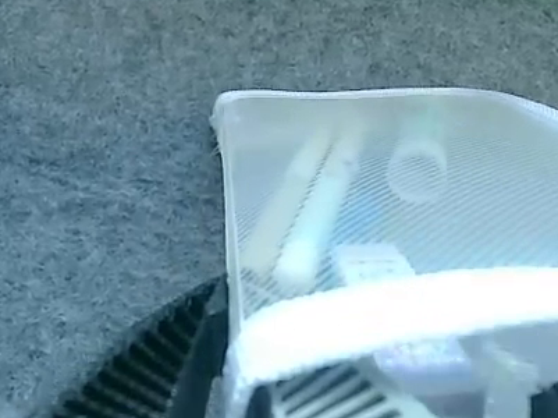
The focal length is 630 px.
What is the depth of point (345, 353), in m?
0.101
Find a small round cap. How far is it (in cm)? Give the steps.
Pixel: (416, 166)
Edges: (387, 172), (445, 172)
Span in pixels = 445 − 387 = 58 px
Real span ≈ 2.5 cm
Distance = focal length × real span ÷ span in pixels = 630 × 2.5 ÷ 58 = 27.2 cm
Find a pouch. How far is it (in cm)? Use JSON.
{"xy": [458, 204], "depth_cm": 25.9}
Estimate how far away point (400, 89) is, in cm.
29.2
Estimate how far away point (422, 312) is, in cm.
9.9
